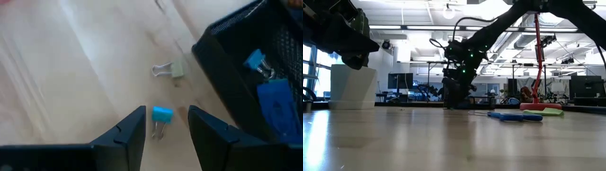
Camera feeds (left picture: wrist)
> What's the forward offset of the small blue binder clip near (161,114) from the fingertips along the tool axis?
approx. 0.8 cm
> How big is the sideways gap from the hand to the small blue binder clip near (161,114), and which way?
left by 0.5 cm
